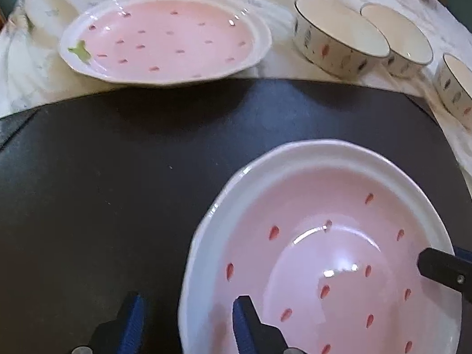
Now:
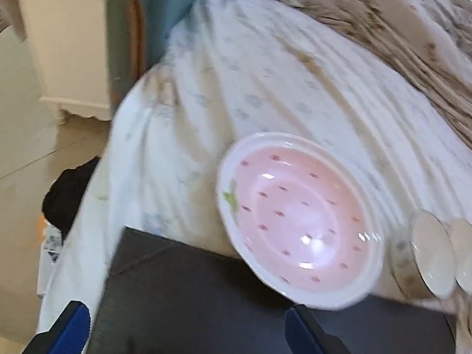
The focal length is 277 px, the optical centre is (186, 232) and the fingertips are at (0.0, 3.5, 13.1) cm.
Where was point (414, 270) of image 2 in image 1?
[321, 36]
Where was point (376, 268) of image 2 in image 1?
[267, 45]
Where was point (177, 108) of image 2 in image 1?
[31, 27]
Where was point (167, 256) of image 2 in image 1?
[34, 119]
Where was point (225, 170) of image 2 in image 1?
[67, 36]
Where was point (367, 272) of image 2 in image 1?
[256, 50]
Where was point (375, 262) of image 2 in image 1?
[265, 42]
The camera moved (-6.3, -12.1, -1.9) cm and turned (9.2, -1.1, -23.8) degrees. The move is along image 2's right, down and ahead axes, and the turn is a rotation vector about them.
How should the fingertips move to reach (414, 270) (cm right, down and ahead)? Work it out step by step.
In image 1: (321, 36)
Lens distortion: too large to triangulate
Depth by eye ~ 21.8 cm
Right of the camera ~ 24.2 cm
Down from the camera ~ 4.0 cm
From the fingertips = (right, down, depth) - fingertips = (24.2, 4.0, 21.8) - (0.0, 3.5, 13.1) = (24.2, 0.5, 8.7) cm
Between the fingers? no
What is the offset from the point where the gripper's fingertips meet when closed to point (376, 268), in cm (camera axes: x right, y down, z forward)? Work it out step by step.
In image 1: (267, 45)
Lens distortion: too large to triangulate
Depth by eye ~ 23.6 cm
Right of the camera ~ 19.6 cm
Down from the camera ~ 3.7 cm
From the fingertips = (right, down, depth) - fingertips = (19.6, 3.7, 23.6) - (0.0, 3.5, 13.1) = (19.6, 0.2, 10.5) cm
Between the fingers? no
